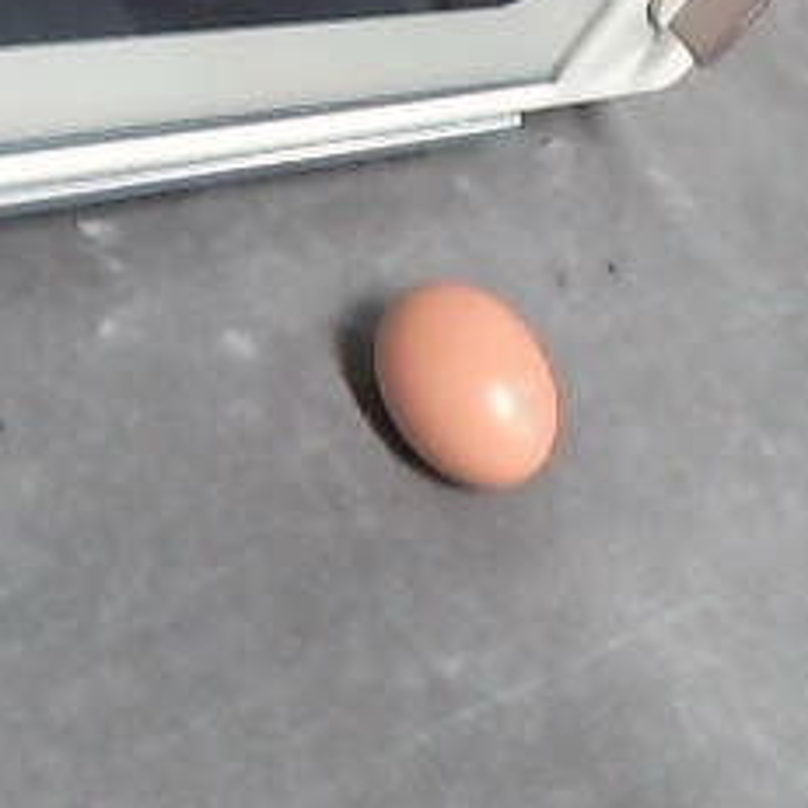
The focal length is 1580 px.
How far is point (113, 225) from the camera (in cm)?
41.5
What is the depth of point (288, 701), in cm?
37.5
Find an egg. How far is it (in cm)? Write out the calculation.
Pixel: (463, 372)
Opposite edges: (389, 306), (544, 462)
Size in the image = √((544 − 389)² + (462 − 306)²) = 220 px
Actual size ≈ 5.8 cm
Distance from the camera = focal length × actual size / size in the image = 1580 × 5.8 / 220 = 41.7 cm
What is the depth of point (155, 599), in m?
0.369
